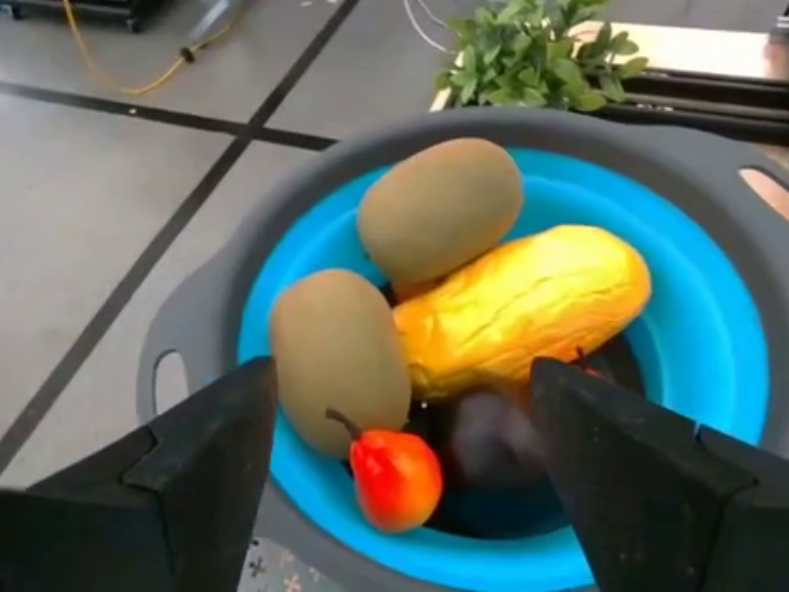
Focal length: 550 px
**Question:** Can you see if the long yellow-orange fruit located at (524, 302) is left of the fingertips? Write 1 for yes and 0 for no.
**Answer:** 0

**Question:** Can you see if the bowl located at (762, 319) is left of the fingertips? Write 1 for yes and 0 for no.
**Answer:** 0

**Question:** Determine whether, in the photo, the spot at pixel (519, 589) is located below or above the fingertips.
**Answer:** below

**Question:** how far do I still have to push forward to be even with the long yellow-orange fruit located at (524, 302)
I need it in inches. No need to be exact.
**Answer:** 4 inches

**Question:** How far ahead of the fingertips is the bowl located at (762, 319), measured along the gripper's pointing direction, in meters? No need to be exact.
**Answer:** 0.07 meters

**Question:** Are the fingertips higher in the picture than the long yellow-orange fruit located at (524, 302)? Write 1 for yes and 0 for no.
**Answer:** 0

